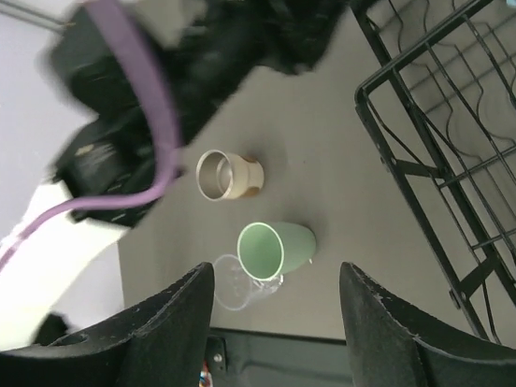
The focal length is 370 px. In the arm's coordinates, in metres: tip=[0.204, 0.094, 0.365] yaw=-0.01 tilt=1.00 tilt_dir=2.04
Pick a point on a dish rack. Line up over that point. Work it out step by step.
Dish rack: pixel (485, 75)
Where the gripper would land: (452, 230)
Offset right in the image ≈ 0.035 m
Offset up in the image ≈ 0.174 m
Image right, in the arm's axes = (cos(yaw), sin(yaw)) = (cos(-0.01), sin(-0.01)) = (1.000, -0.010)
Image up, in the arm's axes = (-sin(yaw), cos(yaw)) = (0.010, 1.000)
Move = offset right × image right + offset up × image up = 0.035 × (1.000, -0.010) + 0.174 × (0.010, 1.000) = (0.037, 0.174) m
Goal = tip + move = (0.204, 0.094) + (0.037, 0.174) = (0.241, 0.268) m
Distance to move = √(0.037² + 0.174²) = 0.178 m
Already lined up (within 0.02 m)? 0.178 ≥ 0.02, so no
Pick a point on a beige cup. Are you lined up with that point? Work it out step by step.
Beige cup: pixel (232, 173)
Where the gripper would land: (452, 230)
Offset right in the image ≈ -0.287 m
Offset up in the image ≈ 0.075 m
Image right, in the arm's axes = (cos(yaw), sin(yaw)) = (cos(-0.01), sin(-0.01)) = (1.000, -0.010)
Image up, in the arm's axes = (-sin(yaw), cos(yaw)) = (0.010, 1.000)
Move = offset right × image right + offset up × image up = -0.287 × (1.000, -0.010) + 0.075 × (0.010, 1.000) = (-0.286, 0.078) m
Goal = tip + move = (0.204, 0.094) + (-0.286, 0.078) = (-0.082, 0.172) m
Distance to move = √((-0.286)² + 0.078²) = 0.296 m
Lined up (within 0.02 m)? 0.296 ≥ 0.02, so no
